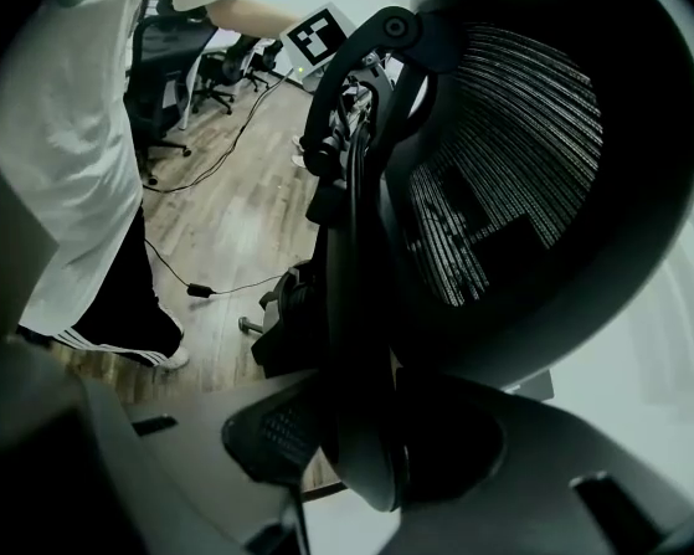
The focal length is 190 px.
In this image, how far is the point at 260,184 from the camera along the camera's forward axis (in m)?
1.301

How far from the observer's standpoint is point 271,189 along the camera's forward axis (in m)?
1.342

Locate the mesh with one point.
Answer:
[508,152]

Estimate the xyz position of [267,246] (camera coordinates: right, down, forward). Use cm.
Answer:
(-50.1, -19.6, 113.6)

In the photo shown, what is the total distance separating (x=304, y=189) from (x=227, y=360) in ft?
4.599

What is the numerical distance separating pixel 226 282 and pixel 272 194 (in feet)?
2.557

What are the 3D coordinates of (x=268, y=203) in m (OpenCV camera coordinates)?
(-0.574, -0.543, 1.280)

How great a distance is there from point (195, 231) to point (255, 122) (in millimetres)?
1556

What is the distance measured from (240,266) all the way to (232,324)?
1.081 feet

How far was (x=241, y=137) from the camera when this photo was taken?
1395 mm

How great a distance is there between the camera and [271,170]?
1.421m

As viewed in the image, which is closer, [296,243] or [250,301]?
[250,301]

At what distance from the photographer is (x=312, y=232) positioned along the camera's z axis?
1.385 m

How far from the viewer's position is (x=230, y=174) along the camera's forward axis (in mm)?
1184

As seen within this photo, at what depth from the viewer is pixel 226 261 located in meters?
0.954

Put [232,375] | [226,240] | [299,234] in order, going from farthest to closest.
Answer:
[299,234] → [226,240] → [232,375]

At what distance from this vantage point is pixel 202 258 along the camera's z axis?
88.2 cm

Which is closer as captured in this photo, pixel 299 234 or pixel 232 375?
pixel 232 375
